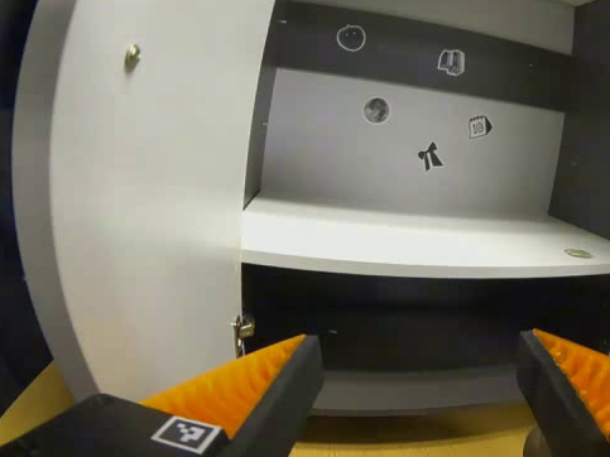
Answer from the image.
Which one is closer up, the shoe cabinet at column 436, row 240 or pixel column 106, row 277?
pixel column 106, row 277
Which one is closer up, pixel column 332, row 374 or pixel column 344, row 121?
pixel column 332, row 374
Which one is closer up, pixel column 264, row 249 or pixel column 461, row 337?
pixel column 264, row 249
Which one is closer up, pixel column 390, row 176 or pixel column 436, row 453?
pixel column 436, row 453
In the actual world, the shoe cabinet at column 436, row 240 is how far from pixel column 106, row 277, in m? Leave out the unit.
0.386
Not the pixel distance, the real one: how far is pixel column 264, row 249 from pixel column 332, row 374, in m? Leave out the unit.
0.208
